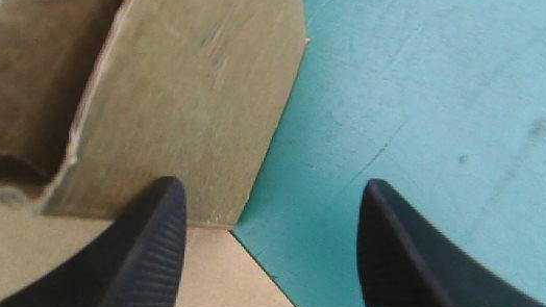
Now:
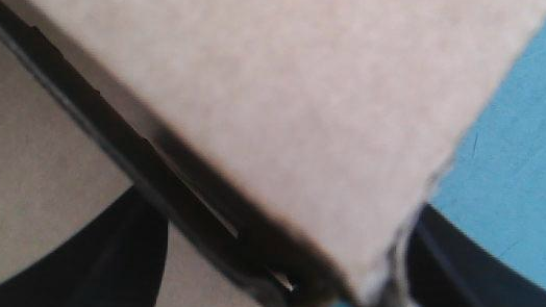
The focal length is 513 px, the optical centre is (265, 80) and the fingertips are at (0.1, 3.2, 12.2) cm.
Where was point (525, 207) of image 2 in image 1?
[404, 92]
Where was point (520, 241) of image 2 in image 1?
[404, 124]
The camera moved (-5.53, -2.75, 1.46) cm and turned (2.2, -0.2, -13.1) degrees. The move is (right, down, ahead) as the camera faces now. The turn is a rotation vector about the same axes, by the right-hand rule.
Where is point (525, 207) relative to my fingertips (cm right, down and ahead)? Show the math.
In image 1: (404, 92)
Lens distortion: small
With the camera's turn undone = (404, 92) rotated by (-2.2, 0.2, 13.1) degrees = (398, 143)
Parallax in x = 398 - 525 = -127 px
Pixels from centre = 398 - 265 = 133 px
Depth = (focal length × move right - pixels from centre × move ahead) / parallax = (513 × (-5.53) - 133 × 1.46) / (-127) = (-2836.89 - 194.18) / (-127) = -3031.07 / (-127) = 23.9 cm
Right of the camera = (x - centre x) × depth / focal length = (525 - 265) × 23.9 / 513 = 12.1 cm
Down from the camera = (y - centre y) × depth / focal length = (207 - 80) × 23.9 / 513 = 5.9 cm
From the fingertips = (right, down, depth) - fingertips = (12.1, 5.9, 23.9) - (0.1, 3.2, 12.2) = (12.0, 2.7, 11.7) cm
Between the fingers? no
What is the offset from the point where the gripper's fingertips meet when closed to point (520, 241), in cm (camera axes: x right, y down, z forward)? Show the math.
In image 1: (404, 124)
Lens distortion: small
With the camera's turn undone = (404, 124) rotated by (-2.2, 0.2, 13.1) degrees = (391, 175)
Parallax in x = 391 - 520 = -129 px
Pixels from centre = 391 - 265 = 126 px
Depth = (focal length × move right - pixels from centre × move ahead) / parallax = (513 × (-5.53) - 126 × 1.46) / (-129) = (-2836.89 - 183.96) / (-129) = -3020.85 / (-129) = 23.4 cm
Right of the camera = (x - centre x) × depth / focal length = (520 - 265) × 23.4 / 513 = 11.6 cm
Down from the camera = (y - centre y) × depth / focal length = (241 - 80) × 23.4 / 513 = 7.3 cm
From the fingertips = (right, down, depth) - fingertips = (11.6, 7.3, 23.4) - (0.1, 3.2, 12.2) = (11.5, 4.1, 11.2) cm
Between the fingers? no
